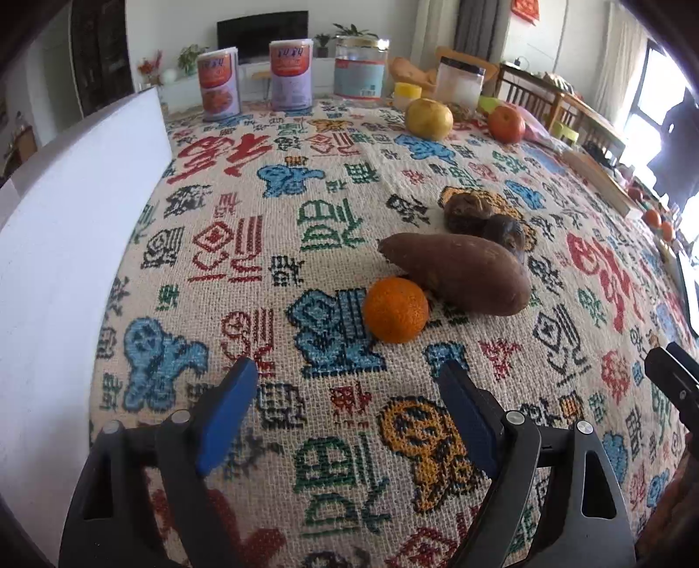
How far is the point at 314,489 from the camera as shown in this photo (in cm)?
8.9

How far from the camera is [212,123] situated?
31.5 cm

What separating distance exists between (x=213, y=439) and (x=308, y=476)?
0.048m

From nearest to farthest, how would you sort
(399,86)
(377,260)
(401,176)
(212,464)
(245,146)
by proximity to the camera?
(212,464) → (377,260) → (401,176) → (245,146) → (399,86)

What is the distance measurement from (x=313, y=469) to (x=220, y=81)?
45.2 centimetres

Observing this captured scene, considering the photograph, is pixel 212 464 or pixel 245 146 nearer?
pixel 212 464

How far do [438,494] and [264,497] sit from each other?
74 mm

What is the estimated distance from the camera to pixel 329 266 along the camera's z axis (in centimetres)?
15.9

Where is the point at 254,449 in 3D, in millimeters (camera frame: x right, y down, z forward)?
(-40, 70, 97)

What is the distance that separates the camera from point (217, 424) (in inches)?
2.79

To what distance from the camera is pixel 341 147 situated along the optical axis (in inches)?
10.20

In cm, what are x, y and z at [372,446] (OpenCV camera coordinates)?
(1.2, 6.8, 10.2)

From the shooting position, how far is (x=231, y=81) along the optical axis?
0.286m

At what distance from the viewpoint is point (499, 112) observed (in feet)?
1.030

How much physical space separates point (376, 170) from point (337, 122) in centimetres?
14.5

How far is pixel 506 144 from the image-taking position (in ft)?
1.126

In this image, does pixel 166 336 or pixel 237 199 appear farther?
pixel 237 199
